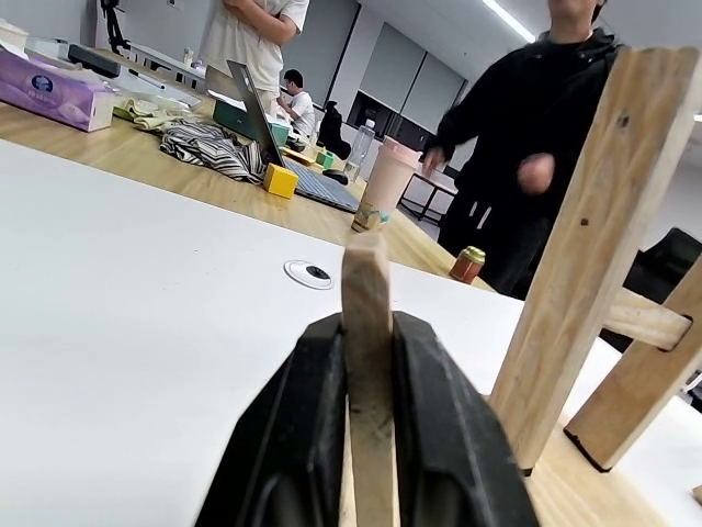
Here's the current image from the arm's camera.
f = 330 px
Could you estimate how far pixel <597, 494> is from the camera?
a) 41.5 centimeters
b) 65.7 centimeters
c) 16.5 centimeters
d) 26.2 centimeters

d) 26.2 centimeters

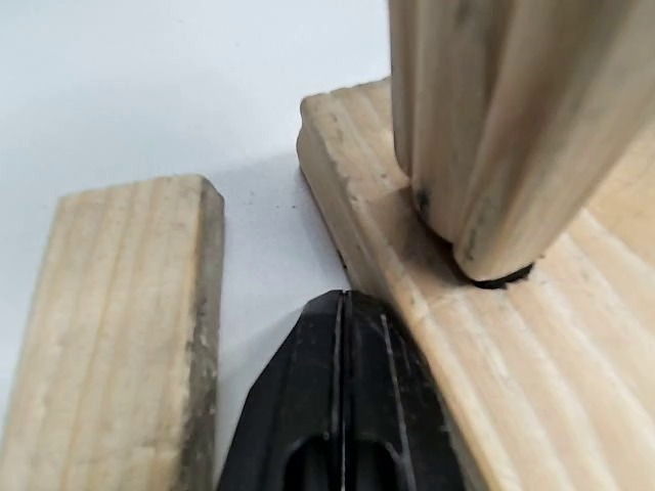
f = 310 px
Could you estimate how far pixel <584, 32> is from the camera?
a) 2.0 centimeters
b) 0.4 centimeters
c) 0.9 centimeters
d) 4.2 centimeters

d) 4.2 centimeters

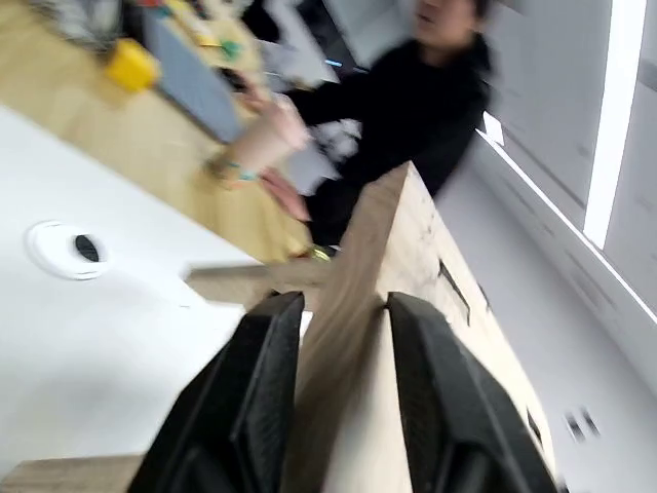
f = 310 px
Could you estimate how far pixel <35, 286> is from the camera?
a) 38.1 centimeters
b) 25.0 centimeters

b) 25.0 centimeters

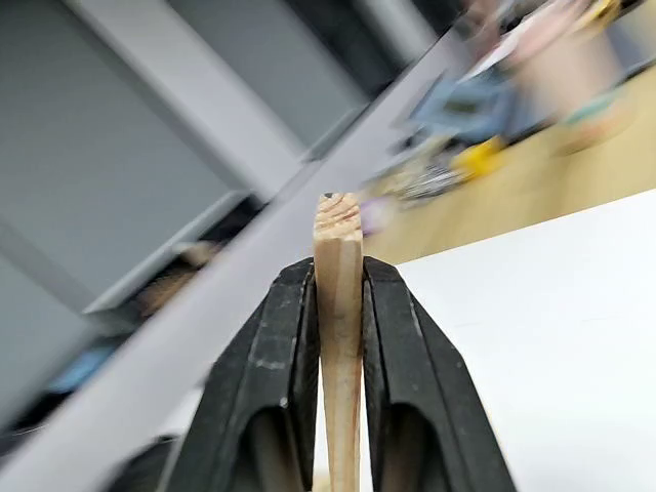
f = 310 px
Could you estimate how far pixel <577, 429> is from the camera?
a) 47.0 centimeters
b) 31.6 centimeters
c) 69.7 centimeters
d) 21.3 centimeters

d) 21.3 centimeters

